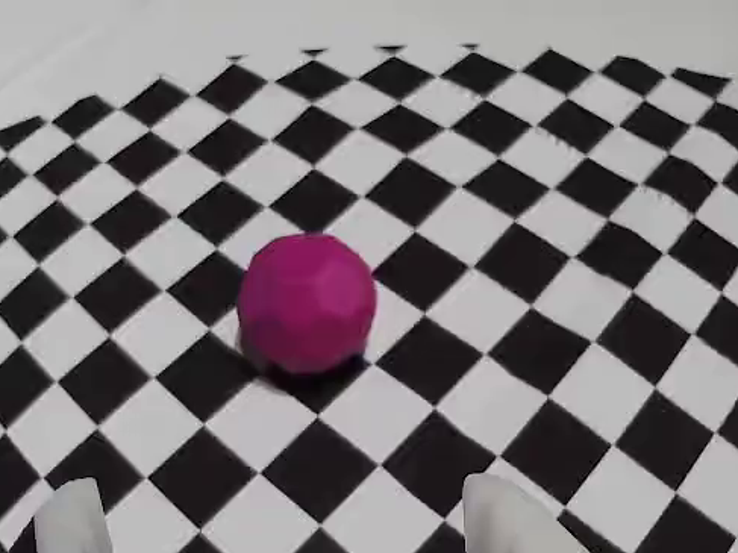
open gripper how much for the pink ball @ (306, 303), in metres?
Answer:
0.032 m
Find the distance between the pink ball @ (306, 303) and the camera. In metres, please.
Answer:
0.185 m
